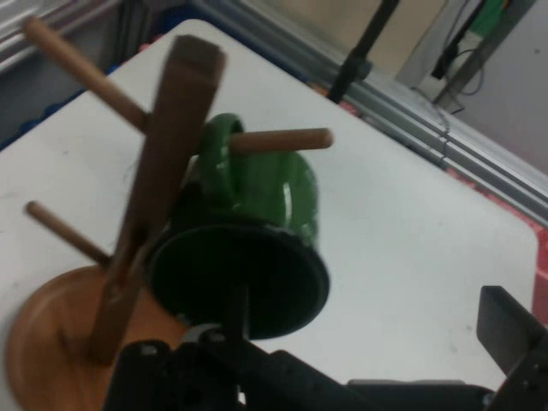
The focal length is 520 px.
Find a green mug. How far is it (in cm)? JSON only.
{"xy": [244, 227], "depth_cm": 22.6}
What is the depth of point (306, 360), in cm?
50.7
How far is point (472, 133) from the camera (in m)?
0.946
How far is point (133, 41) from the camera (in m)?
1.106
